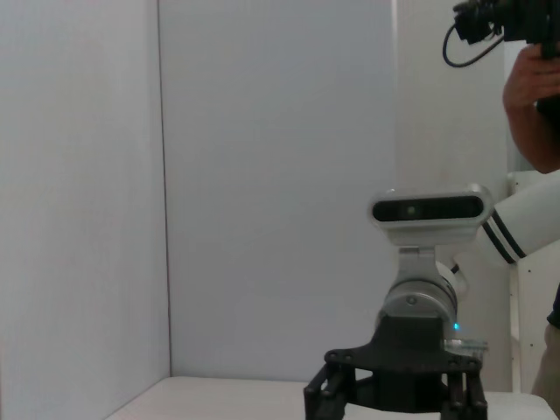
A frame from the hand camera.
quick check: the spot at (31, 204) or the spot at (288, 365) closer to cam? The spot at (31, 204).
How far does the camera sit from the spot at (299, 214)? 82.6 cm.
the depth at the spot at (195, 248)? 87.1 cm.
